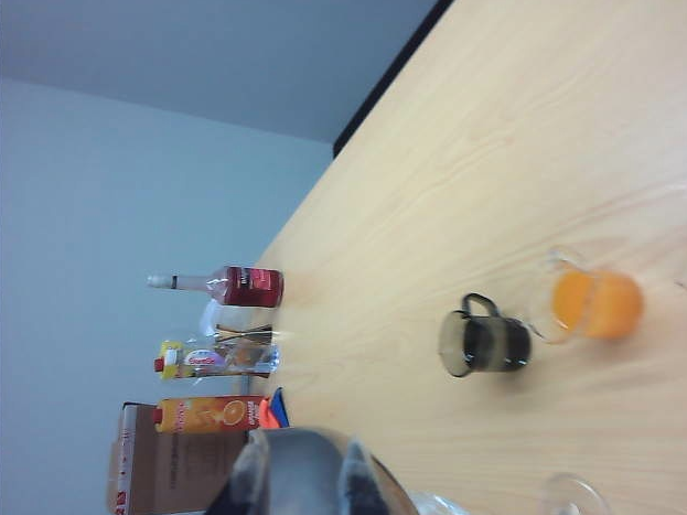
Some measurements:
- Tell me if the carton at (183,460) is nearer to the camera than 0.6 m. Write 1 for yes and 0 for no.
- 0
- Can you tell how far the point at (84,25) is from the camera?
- 2.11 m.
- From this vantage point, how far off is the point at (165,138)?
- 2.59 m.
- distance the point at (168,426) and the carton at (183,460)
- 0.17 m.
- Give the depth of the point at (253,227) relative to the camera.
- 2.62 m.
